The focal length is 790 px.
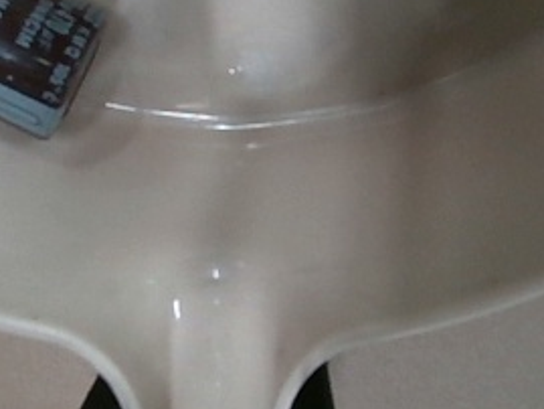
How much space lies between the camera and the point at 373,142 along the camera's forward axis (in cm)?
17.8

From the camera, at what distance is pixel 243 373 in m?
0.14

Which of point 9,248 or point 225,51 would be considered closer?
point 9,248

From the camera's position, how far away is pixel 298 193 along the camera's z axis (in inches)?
6.77

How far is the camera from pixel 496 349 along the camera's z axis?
221 millimetres

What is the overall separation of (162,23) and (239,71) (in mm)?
21

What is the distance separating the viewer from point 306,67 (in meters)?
0.18

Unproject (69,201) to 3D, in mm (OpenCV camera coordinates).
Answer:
(-42, -1, 164)

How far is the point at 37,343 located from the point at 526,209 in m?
0.14

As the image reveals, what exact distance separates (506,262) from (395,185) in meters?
0.03

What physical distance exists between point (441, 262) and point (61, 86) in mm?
87

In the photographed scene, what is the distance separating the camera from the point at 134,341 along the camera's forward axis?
0.14 m

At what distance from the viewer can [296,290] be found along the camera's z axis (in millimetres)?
151

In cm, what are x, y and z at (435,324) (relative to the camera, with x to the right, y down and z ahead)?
(2.8, 2.1, 13.8)

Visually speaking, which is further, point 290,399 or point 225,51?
point 225,51

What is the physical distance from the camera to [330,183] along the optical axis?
17.2cm

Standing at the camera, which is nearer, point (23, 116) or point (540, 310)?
point (23, 116)
